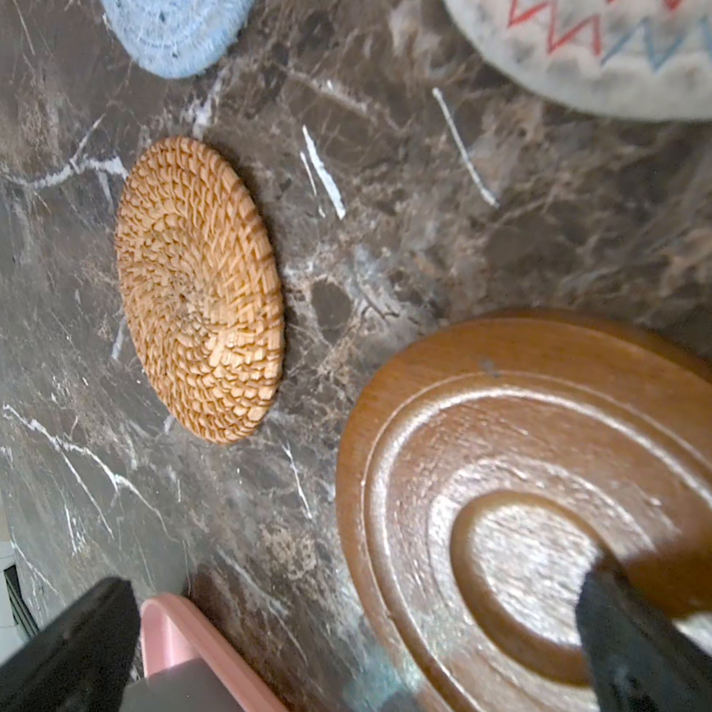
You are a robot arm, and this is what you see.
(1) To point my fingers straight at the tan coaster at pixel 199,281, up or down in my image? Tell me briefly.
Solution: Up, in the image.
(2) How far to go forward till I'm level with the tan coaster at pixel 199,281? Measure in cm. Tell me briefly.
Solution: 9.7 cm or so.
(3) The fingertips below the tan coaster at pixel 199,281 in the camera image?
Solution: Yes.
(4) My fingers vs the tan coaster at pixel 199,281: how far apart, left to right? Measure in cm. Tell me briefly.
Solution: Around 5.5 cm to the left.
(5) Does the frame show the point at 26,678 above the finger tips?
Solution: No.
